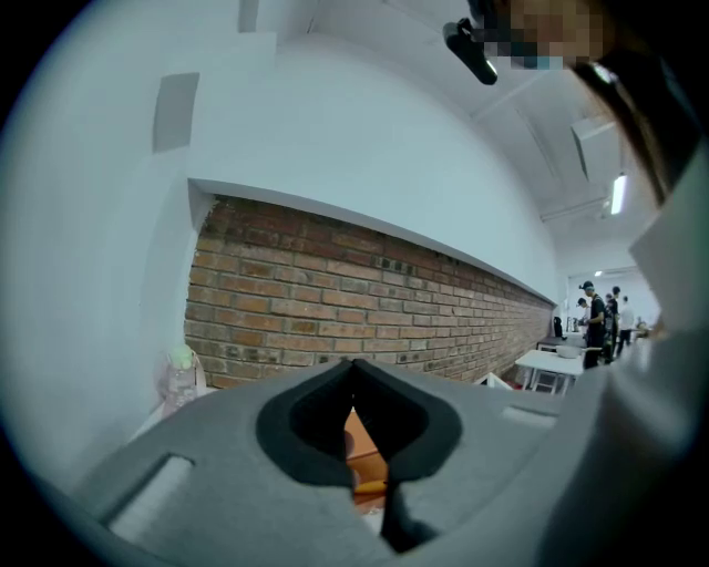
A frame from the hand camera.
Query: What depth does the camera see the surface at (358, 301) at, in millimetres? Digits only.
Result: 652
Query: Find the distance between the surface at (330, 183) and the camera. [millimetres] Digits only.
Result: 484
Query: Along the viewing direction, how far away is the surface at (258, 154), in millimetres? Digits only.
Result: 400
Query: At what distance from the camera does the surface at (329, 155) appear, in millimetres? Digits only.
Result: 487
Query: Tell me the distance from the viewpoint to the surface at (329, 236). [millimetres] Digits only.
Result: 628
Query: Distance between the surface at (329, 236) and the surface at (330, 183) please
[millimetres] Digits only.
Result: 201
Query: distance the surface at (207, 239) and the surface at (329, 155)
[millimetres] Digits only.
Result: 509
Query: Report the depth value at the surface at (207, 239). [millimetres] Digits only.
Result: 463
